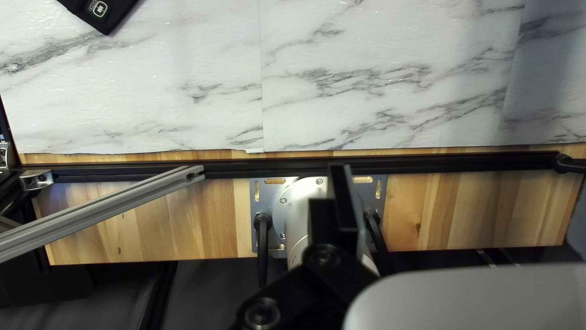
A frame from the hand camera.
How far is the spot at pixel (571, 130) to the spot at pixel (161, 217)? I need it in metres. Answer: Around 0.562 m.
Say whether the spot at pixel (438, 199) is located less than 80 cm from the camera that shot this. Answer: Yep.
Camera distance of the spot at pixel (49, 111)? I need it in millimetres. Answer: Its depth is about 500 mm.
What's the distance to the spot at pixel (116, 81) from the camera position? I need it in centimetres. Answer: It's 49.2 cm away.
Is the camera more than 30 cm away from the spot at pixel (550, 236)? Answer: Yep.
